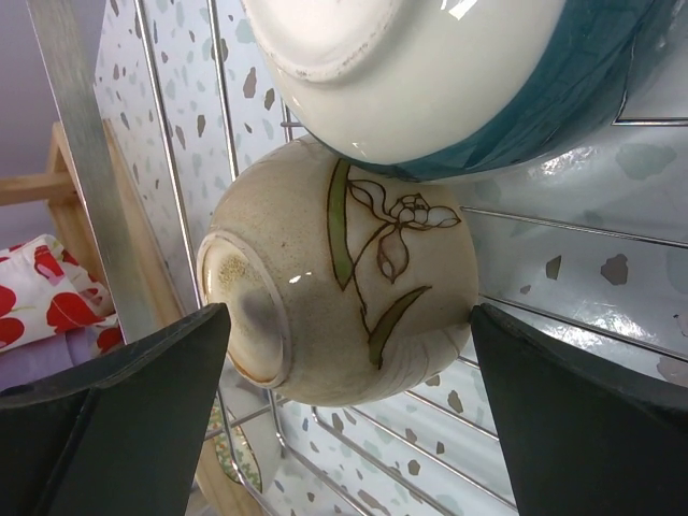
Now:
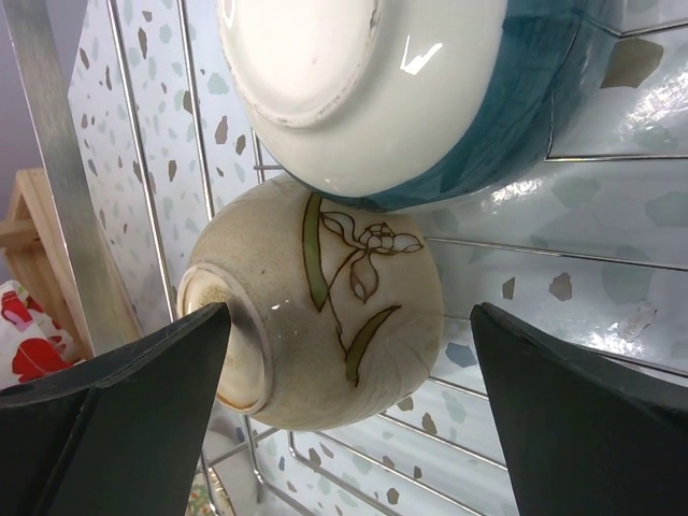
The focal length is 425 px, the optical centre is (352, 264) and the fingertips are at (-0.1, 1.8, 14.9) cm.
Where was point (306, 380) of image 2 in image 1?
[326, 360]
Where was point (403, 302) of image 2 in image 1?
[434, 283]
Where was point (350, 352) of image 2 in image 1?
[375, 334]
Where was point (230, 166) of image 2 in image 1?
[258, 121]
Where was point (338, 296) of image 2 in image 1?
[363, 274]
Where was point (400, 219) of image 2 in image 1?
[436, 190]
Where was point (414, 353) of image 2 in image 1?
[444, 333]
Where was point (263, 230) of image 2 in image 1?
[286, 198]
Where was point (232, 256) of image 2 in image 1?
[252, 225]
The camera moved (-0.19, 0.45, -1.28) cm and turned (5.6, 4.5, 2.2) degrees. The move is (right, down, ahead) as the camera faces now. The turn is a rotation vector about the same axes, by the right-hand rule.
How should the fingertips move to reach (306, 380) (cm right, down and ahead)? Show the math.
Match in image 1: (326, 360)
Lens distortion: small
With the camera's turn undone = (326, 360) rotated by (-5.6, -4.5, -2.2) degrees = (296, 407)
Parallax in y = 407 − 380 = 27 px
Pixels from centre = 407 − 264 = 143 px
Depth = (focal length × move down − pixels from centre × move ahead) / parallax = (425 × 0.45 − 143 × (-1.28)) / 27 = (191.25 − (-183.04)) / 27 = 374.29 / 27 = 13.9 cm
Right of the camera = (x − centre x) × depth / focal length = (306 − 352) × 13.9 / 425 = -1.5 cm
Down from the camera = (y − centre y) × depth / focal length = (380 − 264) × 13.9 / 425 = 3.8 cm
Offset = (right, down, depth) − fingertips = (-1.5, 3.8, 13.9) − (-0.1, 1.8, 14.9) = (-1.4, 2.0, -1.0) cm
Is that point where the fingertips would close? yes
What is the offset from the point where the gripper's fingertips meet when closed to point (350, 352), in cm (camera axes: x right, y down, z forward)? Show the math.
Match in image 1: (375, 334)
Lens distortion: small
With the camera's turn undone = (375, 334) rotated by (-5.6, -4.5, -2.2) degrees = (345, 377)
Parallax in y = 377 − 352 = 25 px
Pixels from centre = 377 − 264 = 113 px
Depth = (focal length × move down − pixels from centre × move ahead) / parallax = (425 × 0.45 − 113 × (-1.28)) / 25 = (191.25 − (-144.64)) / 25 = 335.89 / 25 = 13.4 cm
Right of the camera = (x − centre x) × depth / focal length = (350 − 352) × 13.4 / 425 = -0.1 cm
Down from the camera = (y − centre y) × depth / focal length = (352 − 264) × 13.4 / 425 = 2.8 cm
Offset = (right, down, depth) − fingertips = (-0.1, 2.8, 13.4) − (-0.1, 1.8, 14.9) = (0.0, 1.0, -1.5) cm
Is that point where the fingertips would close? yes
